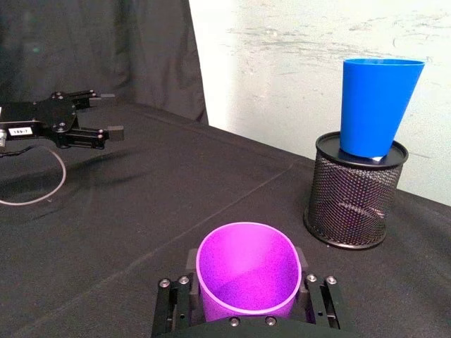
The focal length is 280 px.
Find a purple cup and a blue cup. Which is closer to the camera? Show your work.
Purple cup: at (248, 265), depth ≈ 17.3 cm
Blue cup: at (378, 84), depth ≈ 21.9 cm
Comparison: 17.3 < 21.9
Answer: purple cup
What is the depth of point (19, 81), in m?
0.661
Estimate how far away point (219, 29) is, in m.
0.899
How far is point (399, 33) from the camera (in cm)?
54.1
